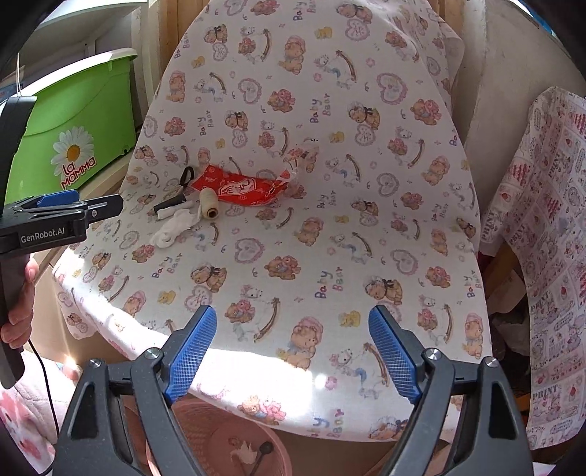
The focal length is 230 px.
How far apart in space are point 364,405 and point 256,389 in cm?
7.8

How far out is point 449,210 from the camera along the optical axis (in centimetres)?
26.2

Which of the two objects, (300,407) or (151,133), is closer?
(300,407)

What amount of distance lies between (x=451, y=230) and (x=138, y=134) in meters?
0.713

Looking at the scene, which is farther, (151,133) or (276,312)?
(151,133)

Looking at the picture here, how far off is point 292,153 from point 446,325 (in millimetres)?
258

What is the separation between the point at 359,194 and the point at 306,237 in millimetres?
108

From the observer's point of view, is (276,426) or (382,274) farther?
(382,274)

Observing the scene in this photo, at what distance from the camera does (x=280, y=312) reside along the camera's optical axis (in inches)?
7.11

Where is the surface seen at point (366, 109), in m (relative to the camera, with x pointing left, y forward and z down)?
(-0.081, 0.208, -0.153)

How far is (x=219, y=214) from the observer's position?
0.892 feet

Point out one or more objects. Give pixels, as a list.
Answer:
- pink basket [205,432]

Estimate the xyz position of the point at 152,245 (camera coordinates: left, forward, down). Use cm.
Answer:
(16.8, 23.1, -0.1)

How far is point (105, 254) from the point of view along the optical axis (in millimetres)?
219

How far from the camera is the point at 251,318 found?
177mm

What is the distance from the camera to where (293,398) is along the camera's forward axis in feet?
0.432

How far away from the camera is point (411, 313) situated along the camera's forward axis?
0.178m

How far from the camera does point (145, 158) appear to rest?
11.38 inches
